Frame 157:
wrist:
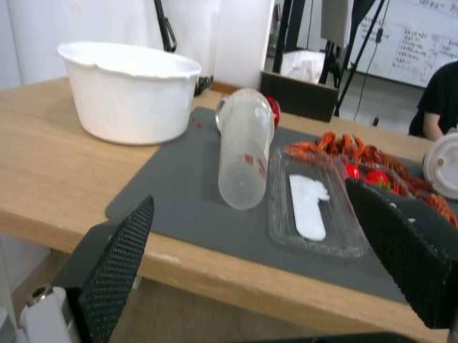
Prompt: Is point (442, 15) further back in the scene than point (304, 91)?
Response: Yes.

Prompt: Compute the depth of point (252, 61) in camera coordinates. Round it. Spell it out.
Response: Twenty-nine inches.

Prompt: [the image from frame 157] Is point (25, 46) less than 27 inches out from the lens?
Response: No.

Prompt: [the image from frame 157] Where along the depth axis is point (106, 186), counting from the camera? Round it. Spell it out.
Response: Eleven inches.

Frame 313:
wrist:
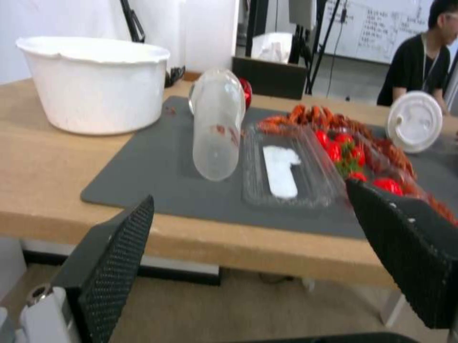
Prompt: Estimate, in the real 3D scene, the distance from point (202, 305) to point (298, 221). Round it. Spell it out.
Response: Thirty-six inches.

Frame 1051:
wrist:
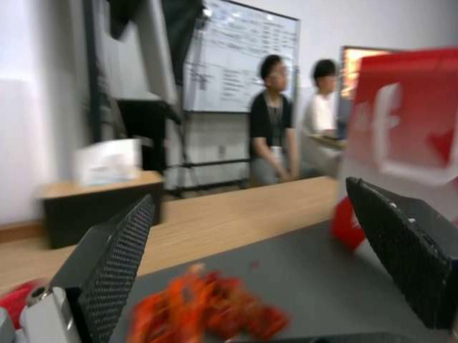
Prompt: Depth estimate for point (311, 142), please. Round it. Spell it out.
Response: Seventy-five inches.

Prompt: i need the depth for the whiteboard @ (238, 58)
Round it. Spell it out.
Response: One hundred two inches.

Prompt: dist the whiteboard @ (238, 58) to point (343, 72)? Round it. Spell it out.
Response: Fifty-six inches.

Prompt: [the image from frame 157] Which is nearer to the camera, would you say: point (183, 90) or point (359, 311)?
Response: Point (359, 311).

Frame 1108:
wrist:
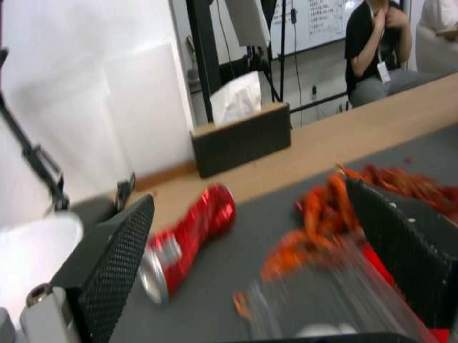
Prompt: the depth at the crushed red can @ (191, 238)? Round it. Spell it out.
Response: Eleven inches.

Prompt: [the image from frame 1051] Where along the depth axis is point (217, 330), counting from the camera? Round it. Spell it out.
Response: Twelve inches.

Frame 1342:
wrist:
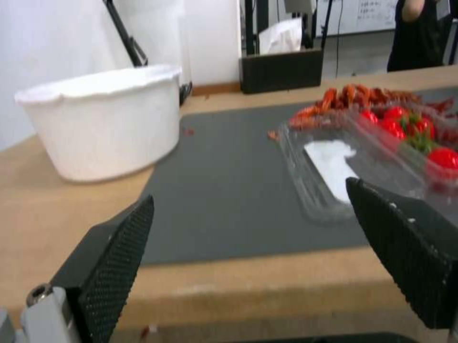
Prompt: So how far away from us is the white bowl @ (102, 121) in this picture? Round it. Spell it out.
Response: Eleven inches.

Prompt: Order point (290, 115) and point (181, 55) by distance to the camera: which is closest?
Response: Point (290, 115).

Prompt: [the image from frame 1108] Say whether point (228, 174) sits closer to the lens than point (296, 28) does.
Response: Yes.

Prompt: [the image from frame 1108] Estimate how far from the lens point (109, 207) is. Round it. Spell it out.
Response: Nineteen inches.

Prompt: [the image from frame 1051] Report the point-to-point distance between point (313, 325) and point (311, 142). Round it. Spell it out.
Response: Sixty-seven inches.

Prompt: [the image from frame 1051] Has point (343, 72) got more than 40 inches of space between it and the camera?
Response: Yes.

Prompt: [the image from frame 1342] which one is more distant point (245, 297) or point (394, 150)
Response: Point (394, 150).

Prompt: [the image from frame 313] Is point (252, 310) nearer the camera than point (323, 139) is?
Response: No.

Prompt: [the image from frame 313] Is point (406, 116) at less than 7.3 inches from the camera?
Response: No.

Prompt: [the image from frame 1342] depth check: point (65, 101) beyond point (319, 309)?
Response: Yes.

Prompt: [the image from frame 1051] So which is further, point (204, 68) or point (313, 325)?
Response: Point (204, 68).

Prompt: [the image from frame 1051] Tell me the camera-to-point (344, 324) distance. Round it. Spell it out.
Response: Twelve inches.

